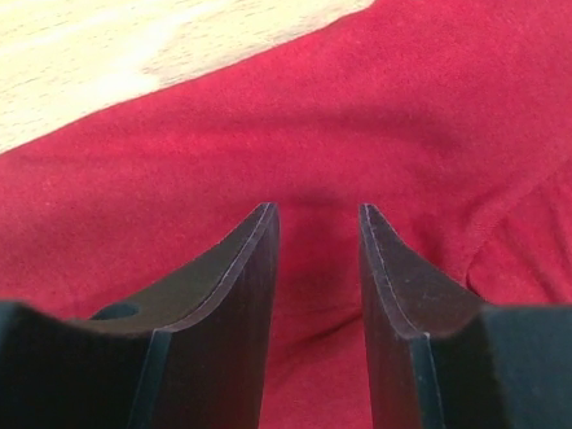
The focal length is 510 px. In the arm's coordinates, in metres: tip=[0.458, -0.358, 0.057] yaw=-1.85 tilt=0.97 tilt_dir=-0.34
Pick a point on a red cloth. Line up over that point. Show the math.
Red cloth: at (535, 101)
Where the gripper would land: (314, 214)
Error right in the image ≈ 0.075 m
Error up in the image ≈ 0.038 m
Image right, in the arm's axes = (cos(yaw), sin(yaw)) = (cos(-1.85), sin(-1.85)) = (-0.276, -0.961)
Image up, in the arm's axes = (-sin(yaw), cos(yaw)) = (0.961, -0.276)
Move = error right * image right + error up * image up = 0.075 * (-0.276, -0.961) + 0.038 * (0.961, -0.276) = (0.016, -0.083) m
Target = tip + move = (0.458, -0.358) + (0.016, -0.083) = (0.474, -0.441) m
Distance to move = sqrt(0.016^2 + (-0.083)^2) = 0.085 m
Lined up before the move (within 0.02 m)? 0.085 >= 0.02, so no
